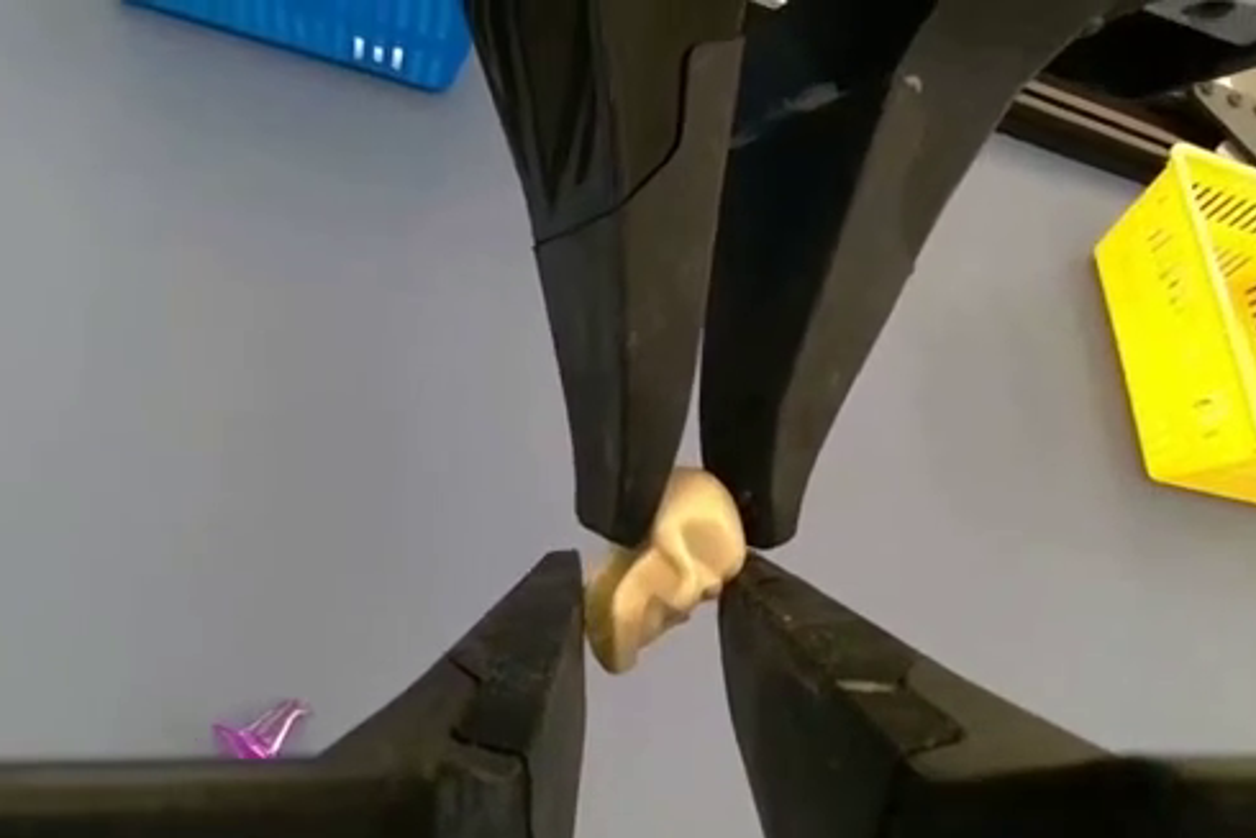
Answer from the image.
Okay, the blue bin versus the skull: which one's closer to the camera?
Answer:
the skull
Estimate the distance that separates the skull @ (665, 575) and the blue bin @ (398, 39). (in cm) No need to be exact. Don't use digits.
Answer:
twenty-eight centimetres
